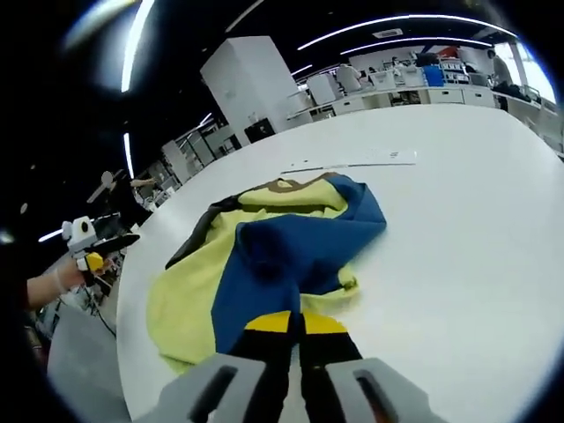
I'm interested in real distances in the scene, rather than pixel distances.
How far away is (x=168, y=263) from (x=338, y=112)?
7.535 feet

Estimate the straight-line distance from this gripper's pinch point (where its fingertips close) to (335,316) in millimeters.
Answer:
26

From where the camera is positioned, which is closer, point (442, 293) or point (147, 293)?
point (442, 293)

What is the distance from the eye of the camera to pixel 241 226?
0.177 meters

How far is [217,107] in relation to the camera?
2.867 metres

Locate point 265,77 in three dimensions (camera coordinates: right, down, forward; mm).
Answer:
(-434, -2347, 2248)

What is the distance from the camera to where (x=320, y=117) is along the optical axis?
3.049 meters

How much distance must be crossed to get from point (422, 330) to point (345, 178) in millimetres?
201

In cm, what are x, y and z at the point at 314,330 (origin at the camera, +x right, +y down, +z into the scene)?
(1.1, 5.2, 8.2)

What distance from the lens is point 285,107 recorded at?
2.561 m

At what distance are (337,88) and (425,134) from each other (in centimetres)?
230.4

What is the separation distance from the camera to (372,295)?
0.127 metres

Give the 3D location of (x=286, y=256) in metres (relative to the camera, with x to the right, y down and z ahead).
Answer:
(-0.005, 0.025, 0.147)

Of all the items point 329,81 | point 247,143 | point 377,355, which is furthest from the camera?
point 247,143

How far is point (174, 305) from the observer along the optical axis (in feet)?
0.634

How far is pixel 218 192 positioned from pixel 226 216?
0.272 metres

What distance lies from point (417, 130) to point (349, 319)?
42.7cm

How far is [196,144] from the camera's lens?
15.655 ft

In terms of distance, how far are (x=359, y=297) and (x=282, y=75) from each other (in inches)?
139.45

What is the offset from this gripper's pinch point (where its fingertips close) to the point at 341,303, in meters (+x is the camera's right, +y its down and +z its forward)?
(0.027, 0.007, 0.006)

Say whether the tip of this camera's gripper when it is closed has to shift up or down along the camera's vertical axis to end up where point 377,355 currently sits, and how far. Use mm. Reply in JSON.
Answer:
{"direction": "down", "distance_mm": 31}

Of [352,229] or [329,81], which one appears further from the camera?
[329,81]

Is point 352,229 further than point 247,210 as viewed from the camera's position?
No

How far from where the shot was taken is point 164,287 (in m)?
0.216

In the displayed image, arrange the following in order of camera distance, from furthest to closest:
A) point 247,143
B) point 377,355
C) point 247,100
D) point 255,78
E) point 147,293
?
point 247,143 → point 247,100 → point 255,78 → point 147,293 → point 377,355

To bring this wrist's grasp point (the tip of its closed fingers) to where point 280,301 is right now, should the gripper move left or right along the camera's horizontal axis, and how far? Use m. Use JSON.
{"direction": "left", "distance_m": 0.020}

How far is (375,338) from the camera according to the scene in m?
0.101
